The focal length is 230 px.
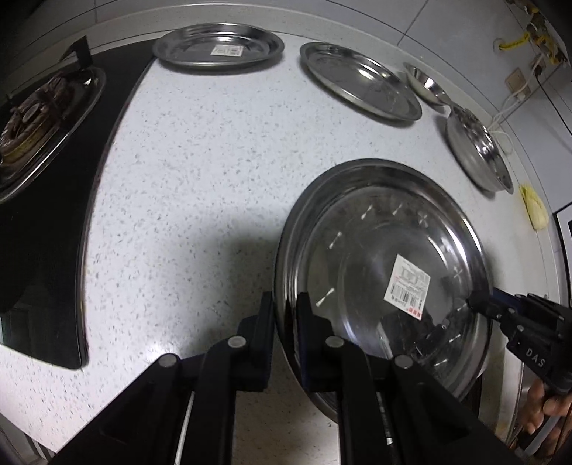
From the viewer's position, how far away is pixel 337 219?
151 millimetres

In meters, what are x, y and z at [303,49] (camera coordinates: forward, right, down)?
(0.227, 0.023, -0.242)

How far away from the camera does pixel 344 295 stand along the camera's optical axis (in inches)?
5.29

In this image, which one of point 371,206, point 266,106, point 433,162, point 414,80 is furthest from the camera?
point 414,80

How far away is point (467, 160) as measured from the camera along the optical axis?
24.0cm

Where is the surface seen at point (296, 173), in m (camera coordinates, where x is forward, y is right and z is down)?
(0.161, 0.008, -0.043)

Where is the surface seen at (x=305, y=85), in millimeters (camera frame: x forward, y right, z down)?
(212, 22, -162)

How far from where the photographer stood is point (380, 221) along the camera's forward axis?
0.16m

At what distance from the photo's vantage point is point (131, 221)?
11.8 cm

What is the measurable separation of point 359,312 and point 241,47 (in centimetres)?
32.6

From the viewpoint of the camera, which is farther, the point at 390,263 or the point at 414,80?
the point at 414,80

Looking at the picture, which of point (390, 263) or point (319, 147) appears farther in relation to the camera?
point (319, 147)

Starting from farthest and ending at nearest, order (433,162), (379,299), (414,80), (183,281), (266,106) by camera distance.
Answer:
(414,80) → (433,162) → (266,106) → (379,299) → (183,281)

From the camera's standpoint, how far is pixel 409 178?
159 mm

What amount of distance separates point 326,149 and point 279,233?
89 mm

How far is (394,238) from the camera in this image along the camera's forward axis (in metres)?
0.16

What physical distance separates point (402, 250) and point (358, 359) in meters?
0.12

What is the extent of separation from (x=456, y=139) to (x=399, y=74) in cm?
19.7

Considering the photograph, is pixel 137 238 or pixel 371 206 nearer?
pixel 137 238

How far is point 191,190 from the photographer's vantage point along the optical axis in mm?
136

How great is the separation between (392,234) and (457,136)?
23.8 cm

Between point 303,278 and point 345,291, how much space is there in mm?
30

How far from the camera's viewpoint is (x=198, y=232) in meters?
0.13
